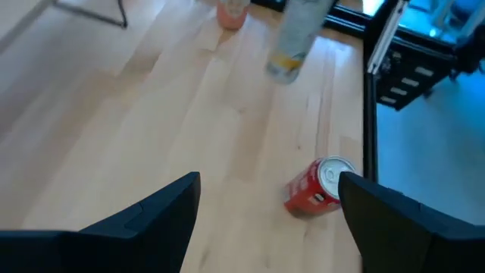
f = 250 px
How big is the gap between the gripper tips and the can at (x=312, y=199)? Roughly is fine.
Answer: 8 in.
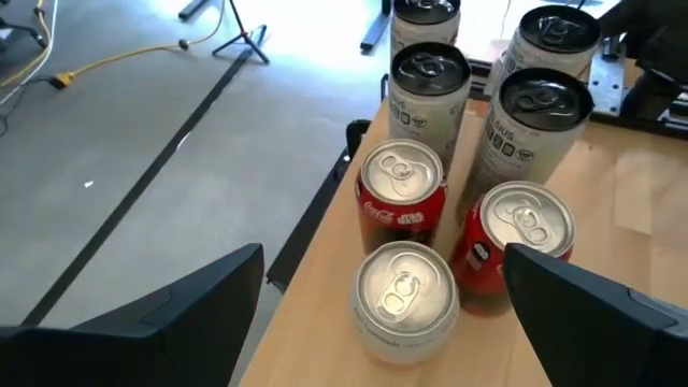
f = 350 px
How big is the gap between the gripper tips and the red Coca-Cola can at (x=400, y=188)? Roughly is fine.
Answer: 5 in.
